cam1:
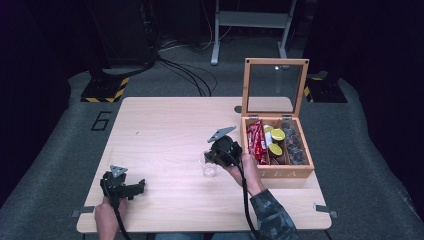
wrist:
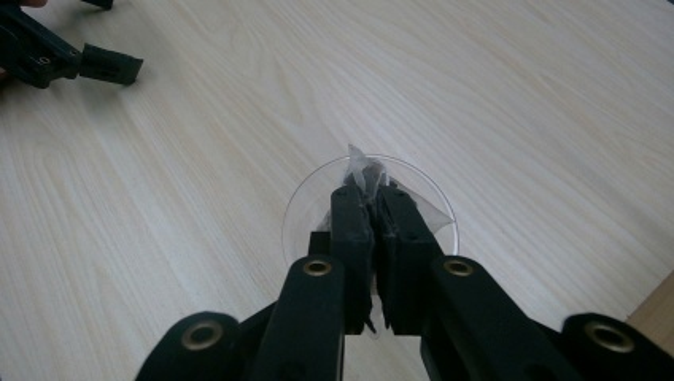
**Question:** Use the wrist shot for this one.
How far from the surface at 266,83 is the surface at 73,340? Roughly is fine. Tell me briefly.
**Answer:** roughly 22 cm

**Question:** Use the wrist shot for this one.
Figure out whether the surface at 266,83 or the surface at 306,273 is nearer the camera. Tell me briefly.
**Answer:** That's the surface at 306,273.

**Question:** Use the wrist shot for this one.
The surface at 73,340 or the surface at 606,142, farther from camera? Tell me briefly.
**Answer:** Probably the surface at 606,142.

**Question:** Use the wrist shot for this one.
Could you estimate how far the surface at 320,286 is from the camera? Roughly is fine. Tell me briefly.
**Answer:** 7 cm from the camera.

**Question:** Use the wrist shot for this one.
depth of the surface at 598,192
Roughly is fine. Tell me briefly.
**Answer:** 25 cm, roughly.

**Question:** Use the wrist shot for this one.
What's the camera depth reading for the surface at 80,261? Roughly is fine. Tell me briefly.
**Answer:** Depth: 23 cm.

